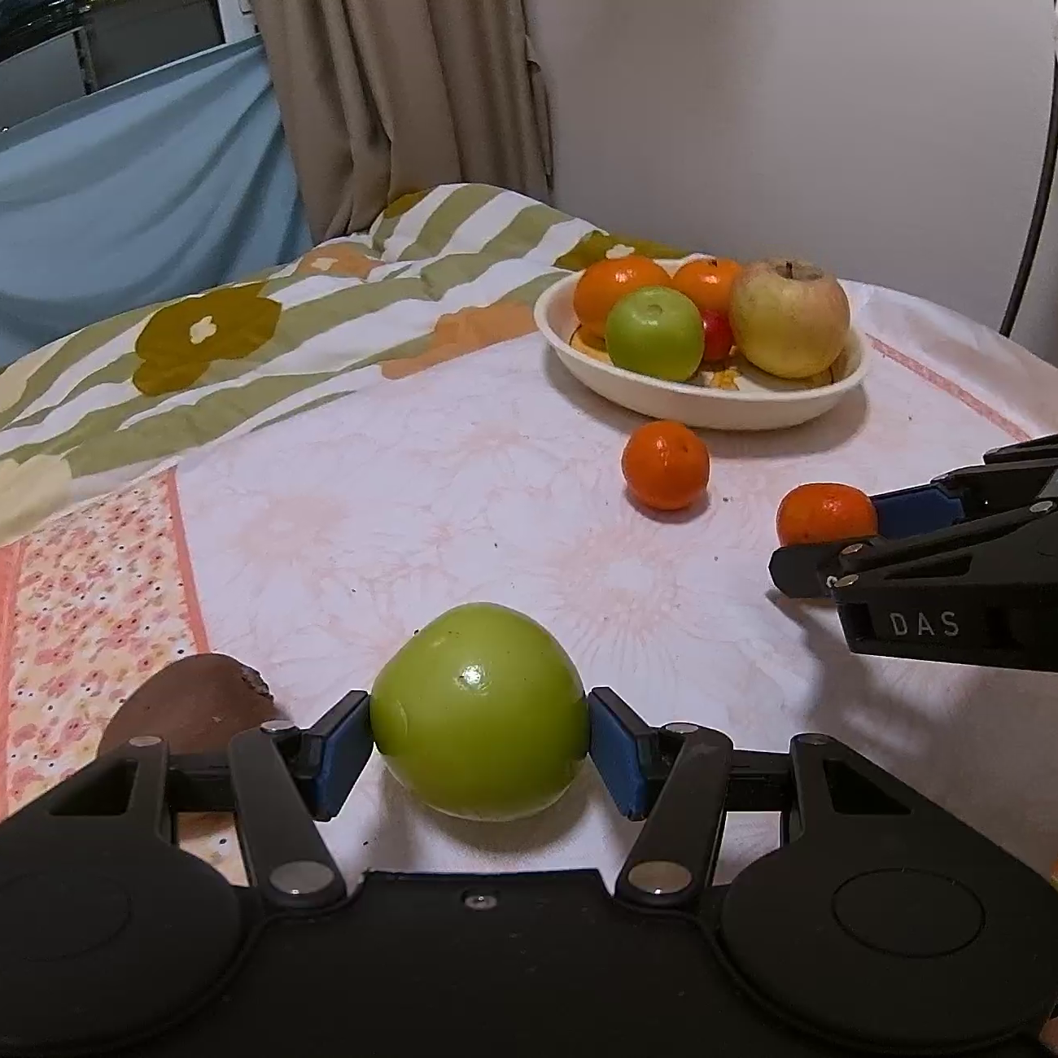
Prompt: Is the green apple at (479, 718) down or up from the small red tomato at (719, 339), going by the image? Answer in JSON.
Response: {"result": "down"}

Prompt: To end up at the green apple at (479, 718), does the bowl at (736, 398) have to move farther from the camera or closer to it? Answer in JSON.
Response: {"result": "closer"}

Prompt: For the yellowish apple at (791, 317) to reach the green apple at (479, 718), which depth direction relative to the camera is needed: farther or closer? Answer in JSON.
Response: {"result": "closer"}

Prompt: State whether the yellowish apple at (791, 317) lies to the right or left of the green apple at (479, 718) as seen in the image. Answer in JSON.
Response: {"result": "right"}

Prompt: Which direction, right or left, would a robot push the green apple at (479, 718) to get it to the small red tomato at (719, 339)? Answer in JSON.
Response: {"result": "right"}

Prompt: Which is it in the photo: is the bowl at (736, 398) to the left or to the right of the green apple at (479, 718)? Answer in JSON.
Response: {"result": "right"}

